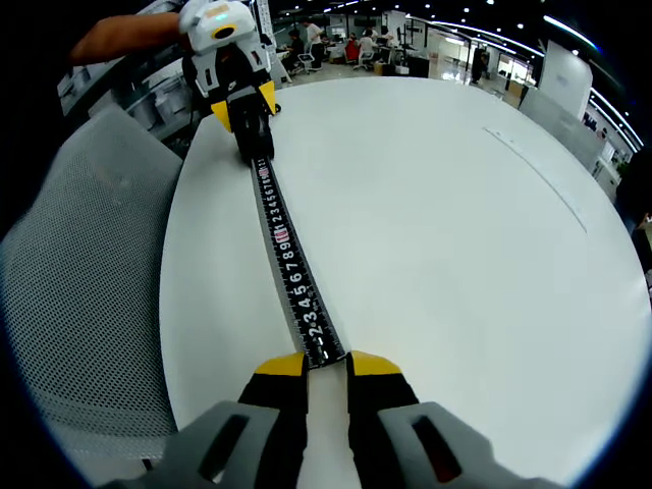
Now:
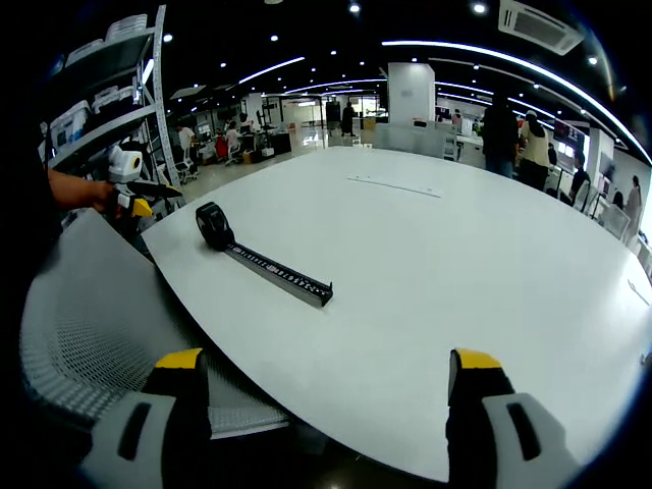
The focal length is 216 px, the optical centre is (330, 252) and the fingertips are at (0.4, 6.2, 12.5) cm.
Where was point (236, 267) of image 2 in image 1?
[249, 201]
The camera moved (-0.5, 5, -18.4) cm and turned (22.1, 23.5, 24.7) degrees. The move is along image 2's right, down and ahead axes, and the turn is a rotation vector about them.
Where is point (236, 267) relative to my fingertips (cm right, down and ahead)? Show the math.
In image 1: (249, 201)
Lens distortion: small
Corrected for the turn = (249, 201) rotated by (-22.1, -23.5, -24.7) degrees = (120, 357)
Disparity in x = 120 − 236 = -116 px
Pixels from centre = 120 − 330 = -210 px
Depth = (focal length × move right − pixels from centre × move ahead) / disparity = (216 × (-0.5) − (-210) × (-18.4)) / (-116) = (-108 − 3864) / (-116) = -3972 / (-116) = 34.2 cm
Right of the camera ≈ -15.9 cm
Down from the camera ≈ 2.5 cm
From the fingertips = (right, down, depth) − fingertips = (-15.9, 2.5, 34.2) − (0.4, 6.2, 12.5) = (-16.3, -3.7, 21.7) cm
Between the fingers? no
